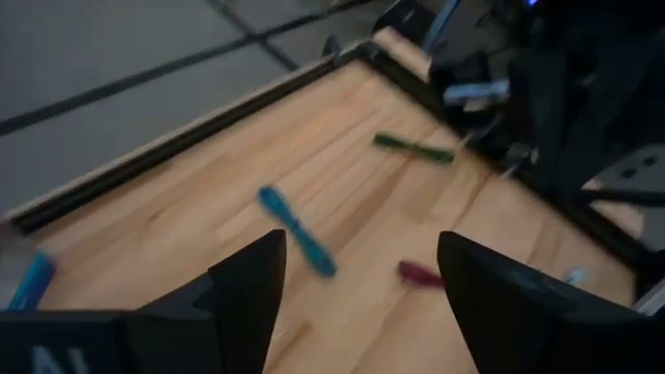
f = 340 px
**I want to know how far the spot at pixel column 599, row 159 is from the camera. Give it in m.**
0.144

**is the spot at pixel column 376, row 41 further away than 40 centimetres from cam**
yes

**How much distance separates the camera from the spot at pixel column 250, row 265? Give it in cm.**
7.8

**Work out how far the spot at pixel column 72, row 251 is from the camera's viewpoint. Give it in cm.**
38.5

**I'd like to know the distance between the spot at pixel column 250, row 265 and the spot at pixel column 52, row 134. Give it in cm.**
173.0

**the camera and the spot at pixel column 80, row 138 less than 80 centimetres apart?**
no

